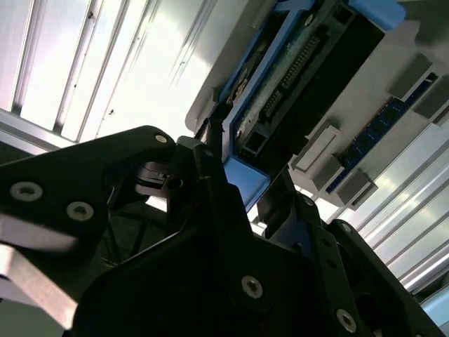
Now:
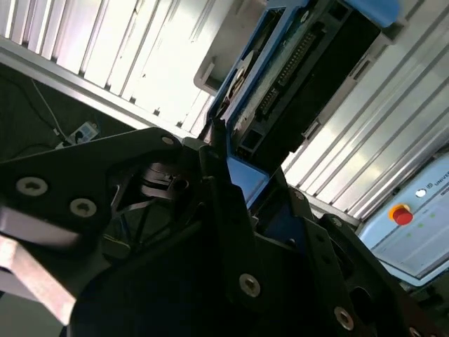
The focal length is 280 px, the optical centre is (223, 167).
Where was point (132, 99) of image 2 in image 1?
hidden
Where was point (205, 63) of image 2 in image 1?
[203, 96]
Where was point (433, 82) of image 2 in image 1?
out of view
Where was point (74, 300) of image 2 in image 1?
on the gripper
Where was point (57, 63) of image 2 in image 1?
out of view
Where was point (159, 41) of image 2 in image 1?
[131, 63]
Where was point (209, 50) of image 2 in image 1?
[208, 76]
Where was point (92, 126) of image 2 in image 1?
hidden
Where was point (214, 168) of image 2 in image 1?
on the gripper
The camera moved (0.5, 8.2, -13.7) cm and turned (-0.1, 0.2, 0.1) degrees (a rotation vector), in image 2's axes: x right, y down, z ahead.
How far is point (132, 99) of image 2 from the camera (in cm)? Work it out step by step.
In image 1: hidden, so can't triangulate
Estimated depth ≈ 42.7 cm
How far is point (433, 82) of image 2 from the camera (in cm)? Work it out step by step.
In image 1: out of view, so can't triangulate
Estimated depth ≈ 41.7 cm
